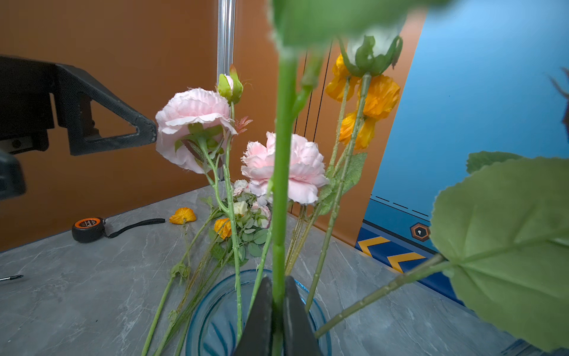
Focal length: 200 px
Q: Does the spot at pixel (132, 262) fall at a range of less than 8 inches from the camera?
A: no
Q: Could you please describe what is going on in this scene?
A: Pink and yellow-orange flowers with long green stems are gathered around a clear bluish glass vessel on a grey marbled surface, with a dark gripper reaching in close to a green stem. More stems with small orange blooms lie on the surface, and a tape measure rests off to the left. Brown panels and a blue panel with yellow stripes stand behind.
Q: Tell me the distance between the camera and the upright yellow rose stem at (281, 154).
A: roughly 2.4 inches
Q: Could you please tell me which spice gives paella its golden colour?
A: Saffron
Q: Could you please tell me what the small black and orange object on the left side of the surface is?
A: It appears to be a tape measure with a black strap.
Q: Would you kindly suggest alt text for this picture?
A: A robot's view of pink and orange flowers around a glass vessel on a grey marbled surface.
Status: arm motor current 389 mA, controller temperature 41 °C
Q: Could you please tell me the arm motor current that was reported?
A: The reported arm motor current is 389 mA.
